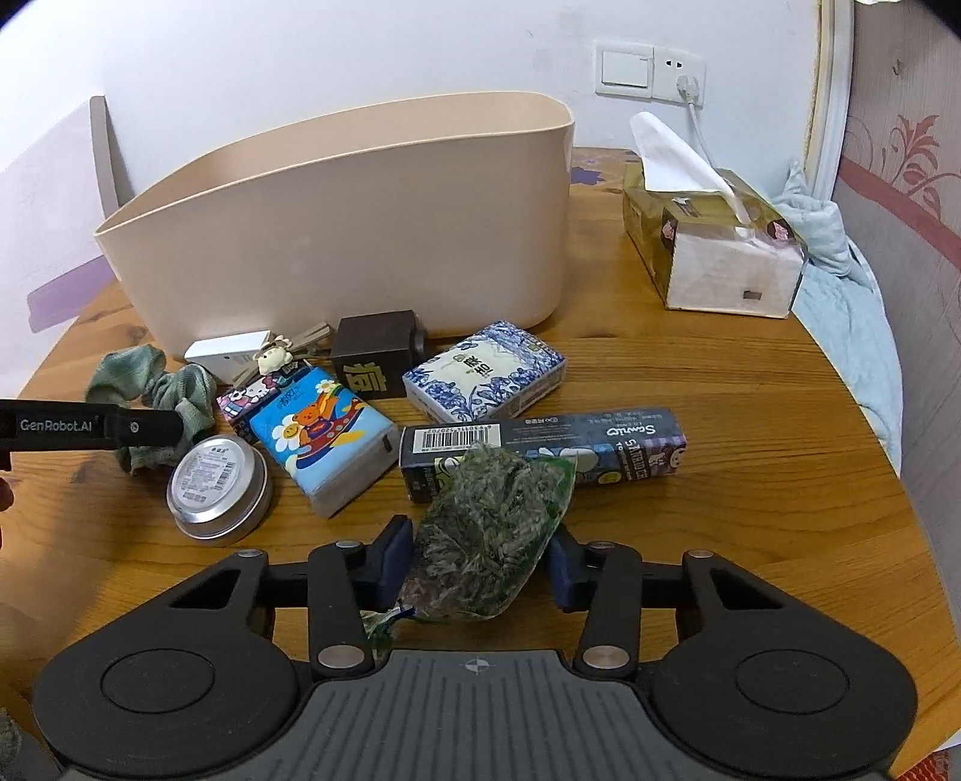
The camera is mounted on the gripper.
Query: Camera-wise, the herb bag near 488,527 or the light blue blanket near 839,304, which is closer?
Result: the herb bag
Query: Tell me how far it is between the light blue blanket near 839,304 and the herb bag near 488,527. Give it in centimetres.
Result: approx. 52.2 centimetres
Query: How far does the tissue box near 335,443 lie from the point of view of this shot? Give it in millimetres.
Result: approx. 180 millimetres
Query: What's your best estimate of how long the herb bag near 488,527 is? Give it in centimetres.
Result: approx. 5.4 centimetres
